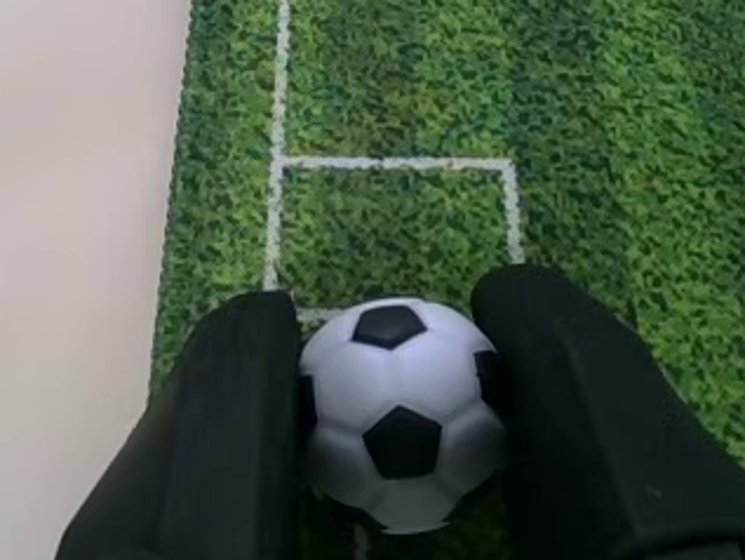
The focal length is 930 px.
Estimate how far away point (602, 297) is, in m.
0.112
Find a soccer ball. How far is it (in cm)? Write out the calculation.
Pixel: (407, 412)
Opposite edges: (396, 299), (410, 530)
Size in pixels = sqrt((410 - 396)^2 + (530 - 299)^2) = 231 px
True size ≈ 2.1 cm
Depth = focal length * true size / size in pixels = 930 * 2.1 / 231 = 8.5 cm
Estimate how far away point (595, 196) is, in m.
0.119
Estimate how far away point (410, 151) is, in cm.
12.1
